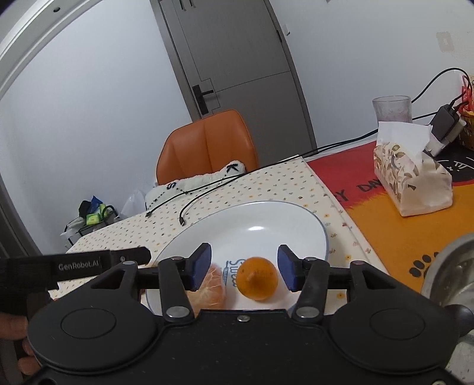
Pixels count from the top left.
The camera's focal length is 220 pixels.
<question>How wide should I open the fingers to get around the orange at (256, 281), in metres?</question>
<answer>0.041m</answer>
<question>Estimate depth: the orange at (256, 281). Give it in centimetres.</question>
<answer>18.7cm</answer>
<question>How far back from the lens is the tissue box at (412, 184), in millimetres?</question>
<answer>210mm</answer>
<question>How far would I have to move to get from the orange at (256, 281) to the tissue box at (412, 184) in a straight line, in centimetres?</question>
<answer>21.3cm</answer>
